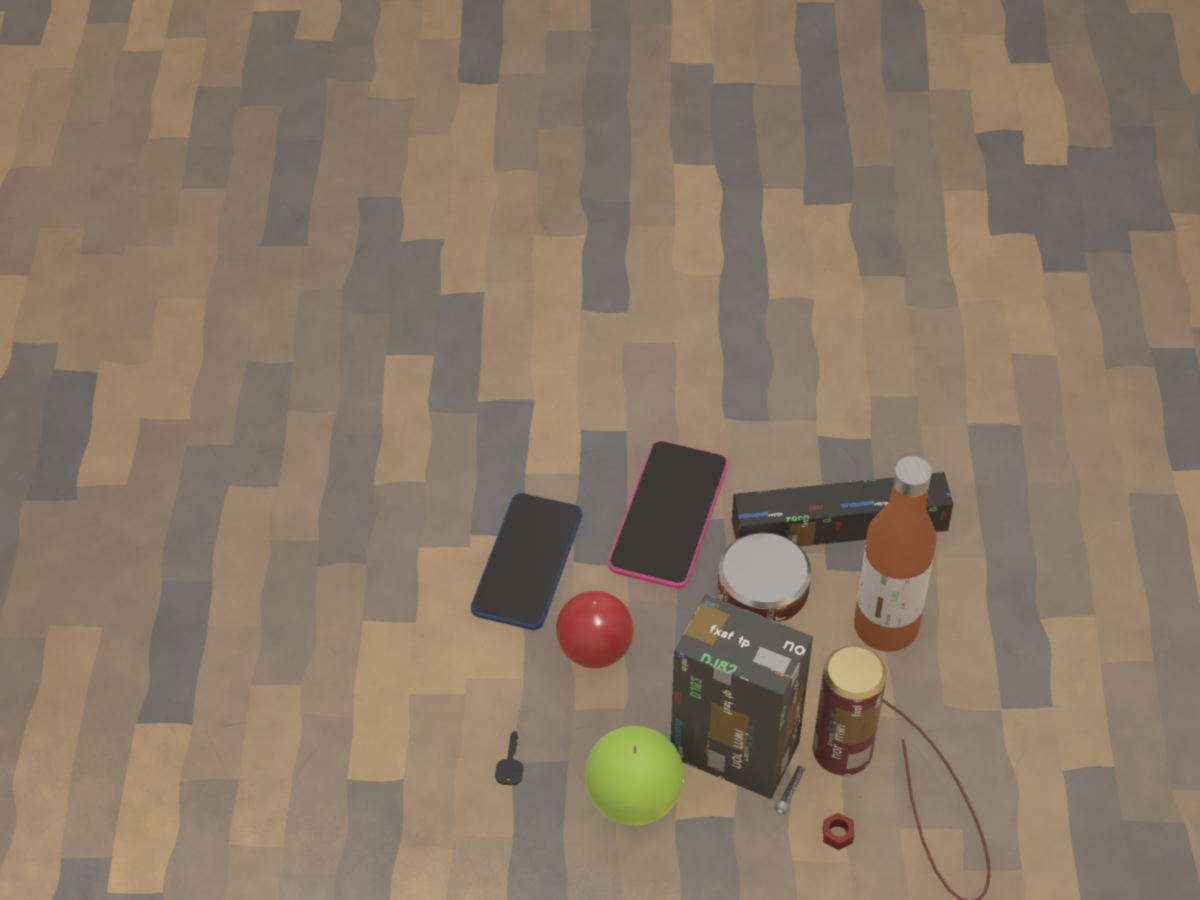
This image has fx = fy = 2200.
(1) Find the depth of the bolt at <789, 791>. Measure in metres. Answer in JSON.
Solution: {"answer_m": 1.90}
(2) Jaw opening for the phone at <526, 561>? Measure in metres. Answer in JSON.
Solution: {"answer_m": 0.07}
